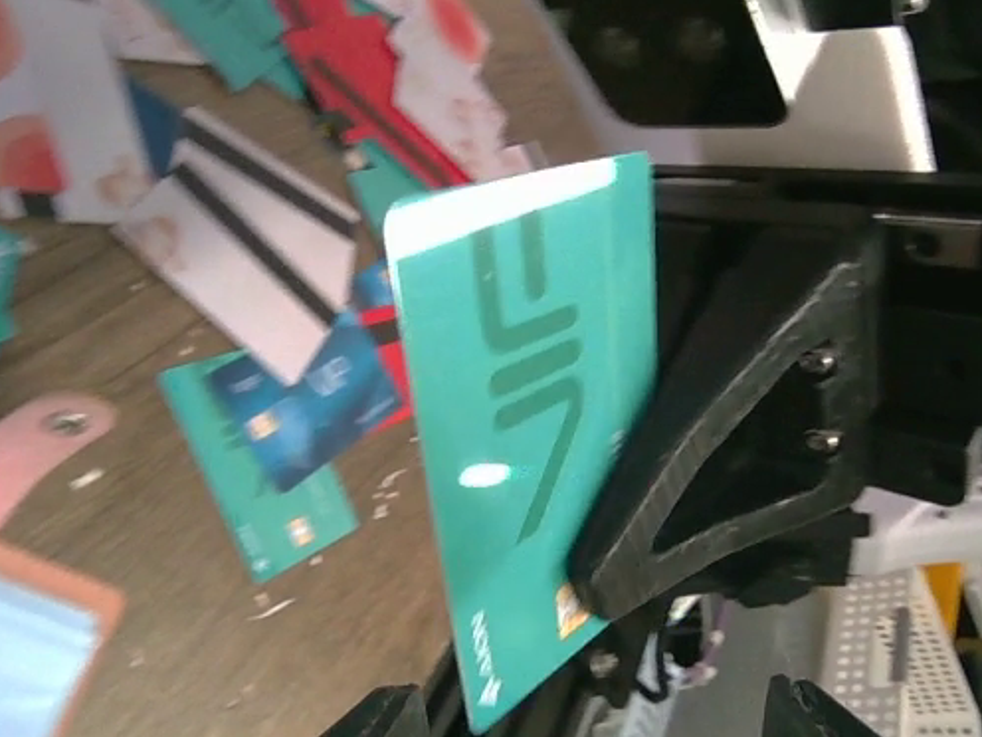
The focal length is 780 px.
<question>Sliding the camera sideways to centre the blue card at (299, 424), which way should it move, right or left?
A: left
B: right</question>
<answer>A</answer>
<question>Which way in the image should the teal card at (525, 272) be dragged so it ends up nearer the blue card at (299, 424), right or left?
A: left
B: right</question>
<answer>A</answer>
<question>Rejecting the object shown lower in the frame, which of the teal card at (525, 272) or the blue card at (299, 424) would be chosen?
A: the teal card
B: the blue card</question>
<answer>A</answer>
